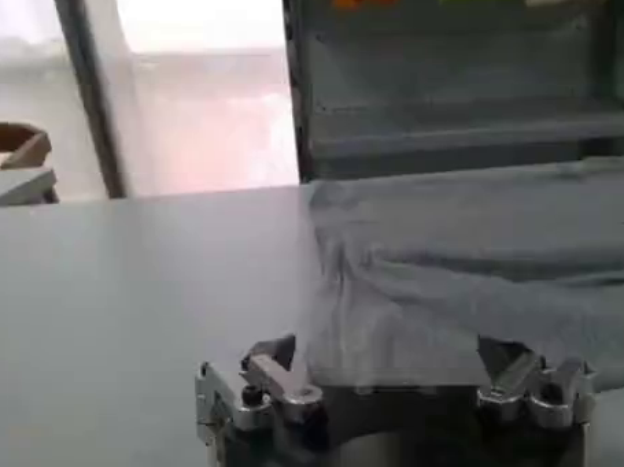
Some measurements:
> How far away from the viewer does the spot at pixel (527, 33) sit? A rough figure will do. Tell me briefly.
About 1.3 m.
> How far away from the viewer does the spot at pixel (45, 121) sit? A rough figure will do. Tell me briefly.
About 1.6 m.
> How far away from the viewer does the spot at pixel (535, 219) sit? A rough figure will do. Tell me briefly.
About 0.4 m.
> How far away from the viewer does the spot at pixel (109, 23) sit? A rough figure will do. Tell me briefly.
About 1.5 m.
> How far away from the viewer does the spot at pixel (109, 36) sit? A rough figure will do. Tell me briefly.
About 1.5 m.
